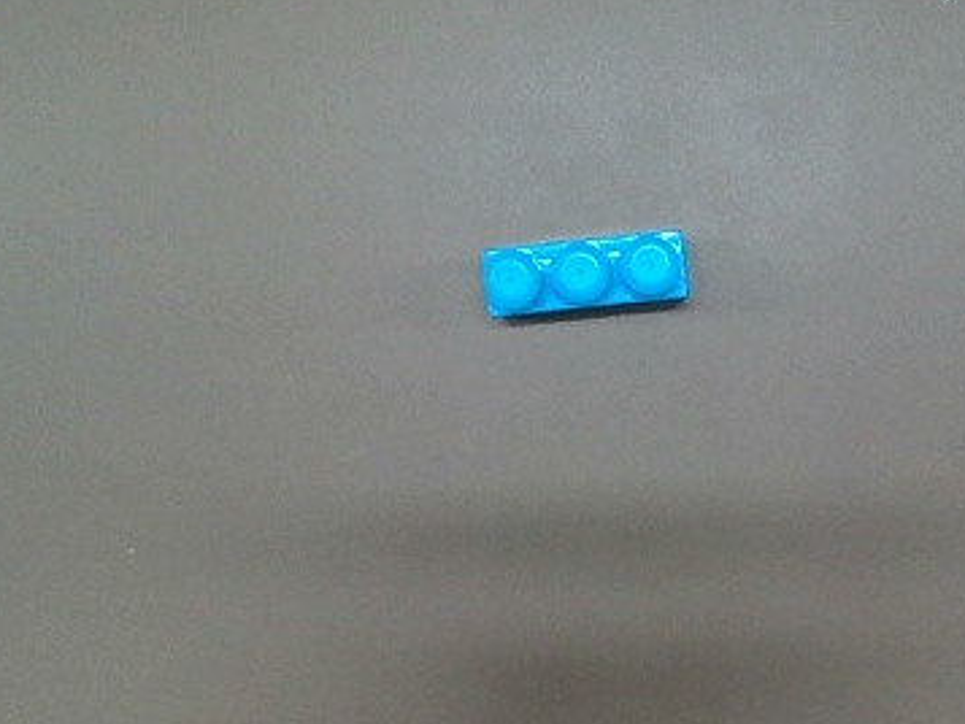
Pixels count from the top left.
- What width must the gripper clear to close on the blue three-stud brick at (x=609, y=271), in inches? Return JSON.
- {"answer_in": 1.3}
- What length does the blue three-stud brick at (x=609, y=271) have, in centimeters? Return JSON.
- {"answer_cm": 9.2}
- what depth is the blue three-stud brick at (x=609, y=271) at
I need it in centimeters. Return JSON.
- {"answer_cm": 48.2}
